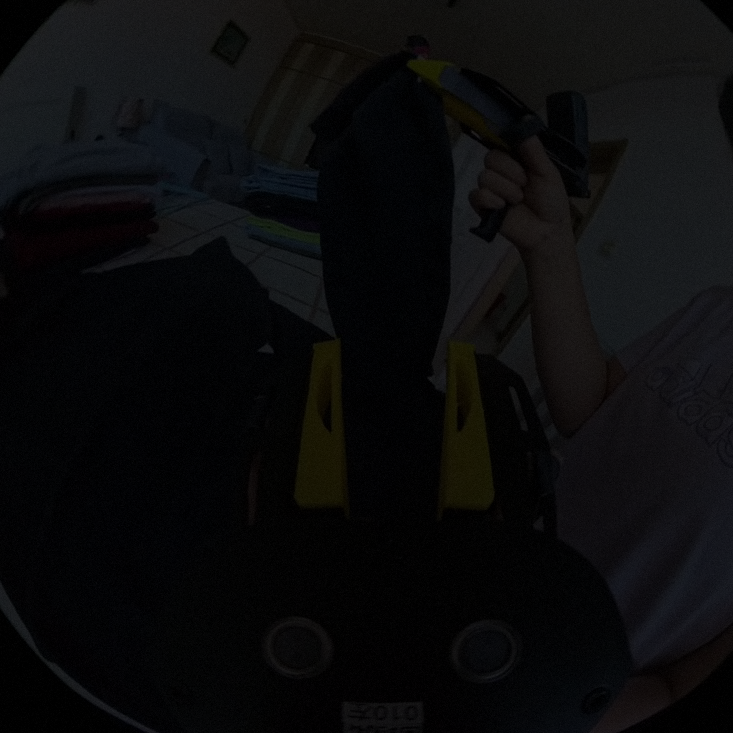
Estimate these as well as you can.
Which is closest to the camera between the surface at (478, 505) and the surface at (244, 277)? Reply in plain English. The closer one is the surface at (478, 505).
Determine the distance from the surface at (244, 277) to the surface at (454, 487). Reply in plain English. It's about 0.660 meters.
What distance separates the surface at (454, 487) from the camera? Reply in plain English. Depth: 0.066 meters.
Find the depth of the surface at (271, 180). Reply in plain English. About 0.830 meters from the camera.
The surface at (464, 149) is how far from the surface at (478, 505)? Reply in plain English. roughly 3.093 meters
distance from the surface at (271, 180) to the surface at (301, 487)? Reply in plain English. Best guess: 1.125 meters.
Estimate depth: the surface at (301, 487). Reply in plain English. 0.068 meters, roughly.
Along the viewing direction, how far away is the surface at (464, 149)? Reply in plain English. 1.987 meters or so.
